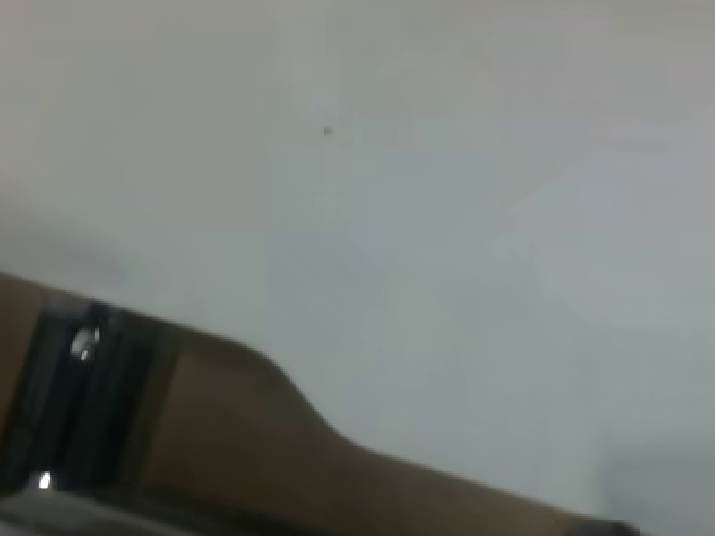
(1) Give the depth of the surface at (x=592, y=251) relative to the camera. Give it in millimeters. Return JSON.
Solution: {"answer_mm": 402}
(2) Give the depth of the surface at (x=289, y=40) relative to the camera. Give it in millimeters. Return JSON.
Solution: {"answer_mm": 436}
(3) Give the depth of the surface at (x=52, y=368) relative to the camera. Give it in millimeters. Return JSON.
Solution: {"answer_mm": 1294}
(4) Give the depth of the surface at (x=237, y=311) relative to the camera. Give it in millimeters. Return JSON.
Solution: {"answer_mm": 424}
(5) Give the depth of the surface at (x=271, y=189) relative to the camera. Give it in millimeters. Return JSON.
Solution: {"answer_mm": 429}
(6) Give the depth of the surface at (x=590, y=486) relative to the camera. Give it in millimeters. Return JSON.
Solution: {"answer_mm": 390}
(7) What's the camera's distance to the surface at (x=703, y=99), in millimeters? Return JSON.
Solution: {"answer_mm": 403}
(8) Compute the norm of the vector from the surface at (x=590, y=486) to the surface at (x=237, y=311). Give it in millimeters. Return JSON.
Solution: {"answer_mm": 149}
